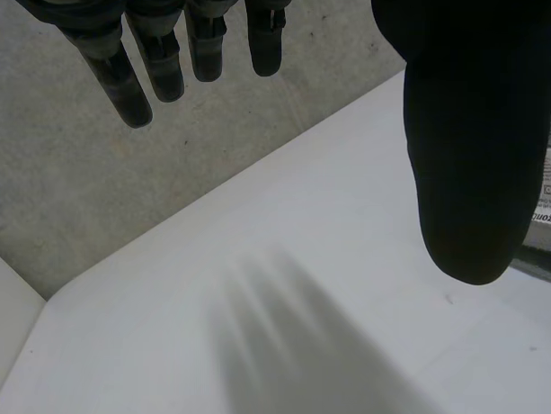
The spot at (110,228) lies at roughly 63.3cm from the camera.
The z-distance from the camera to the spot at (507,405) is 14.2cm.
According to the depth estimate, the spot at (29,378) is 39.4cm from the camera.
